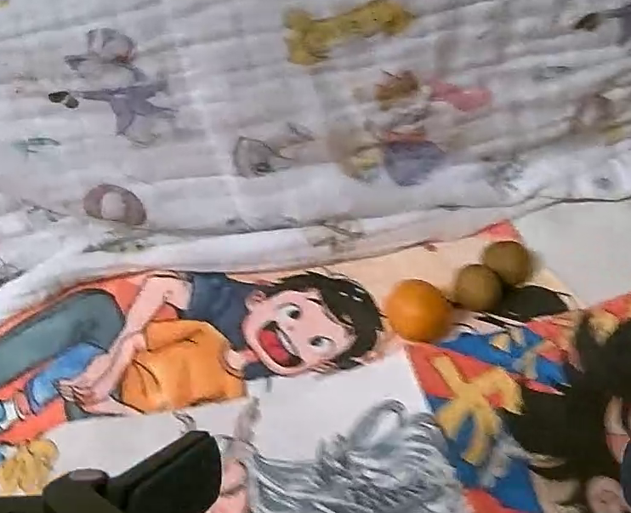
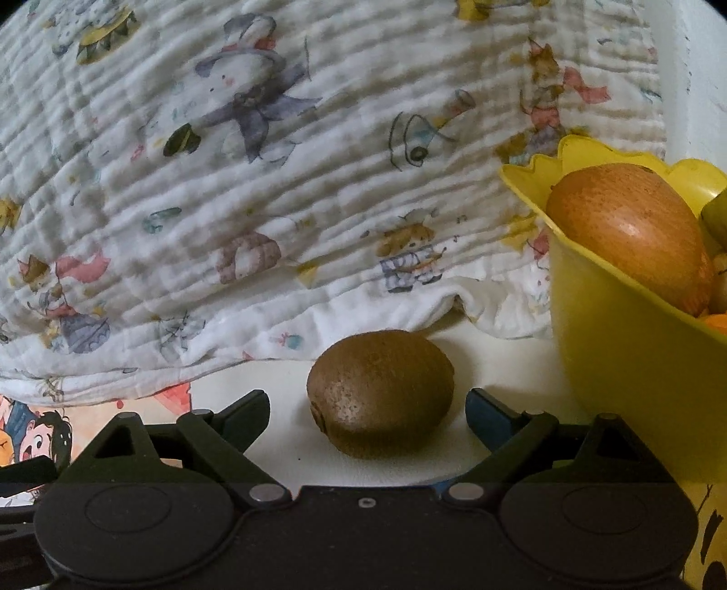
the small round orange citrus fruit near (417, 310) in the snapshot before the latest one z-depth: 33.1 centimetres
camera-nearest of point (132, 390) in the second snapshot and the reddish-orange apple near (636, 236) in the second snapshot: the reddish-orange apple near (636, 236) in the second snapshot
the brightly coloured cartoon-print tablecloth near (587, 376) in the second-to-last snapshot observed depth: 30.1 centimetres
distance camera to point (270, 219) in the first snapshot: 38.0 centimetres
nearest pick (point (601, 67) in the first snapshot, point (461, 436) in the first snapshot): point (461, 436) in the first snapshot
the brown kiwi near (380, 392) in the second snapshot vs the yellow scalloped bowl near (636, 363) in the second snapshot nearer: the yellow scalloped bowl
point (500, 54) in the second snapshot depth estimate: 11.8 centimetres
